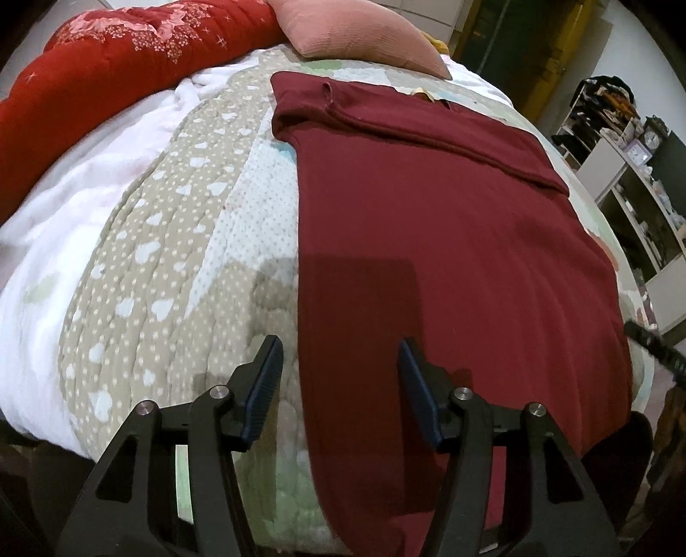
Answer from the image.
[request] The surface at (x=215, y=378) or the surface at (x=428, y=225), which one's closer?
[reply] the surface at (x=215, y=378)
[request] Depth estimate for the surface at (x=171, y=207), please. Answer in centimeters.
[reply] 15.3 cm
[request] Judging by depth only, is the surface at (x=280, y=69) nearer to the viewer than the surface at (x=437, y=136)? Return a boolean.
[reply] false
[request] what is distance of the surface at (x=350, y=300) to the camera
Answer in centimeters.
[reply] 13.5 cm
